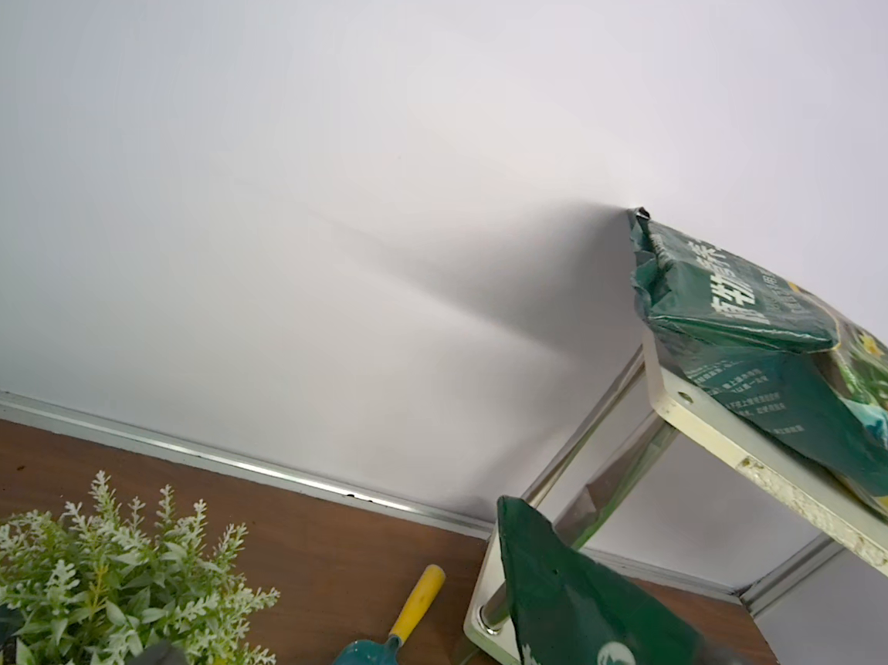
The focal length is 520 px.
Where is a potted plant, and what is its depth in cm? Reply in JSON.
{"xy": [99, 584], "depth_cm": 24.6}
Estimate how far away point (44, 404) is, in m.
0.534
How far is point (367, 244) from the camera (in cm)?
48.4
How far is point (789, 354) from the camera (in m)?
0.331
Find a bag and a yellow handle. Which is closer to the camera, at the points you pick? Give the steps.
Bag: pixel (789, 366), depth ≈ 33.5 cm
Yellow handle: pixel (434, 578), depth ≈ 56.1 cm
Comparison: 33.5 < 56.1
Answer: bag
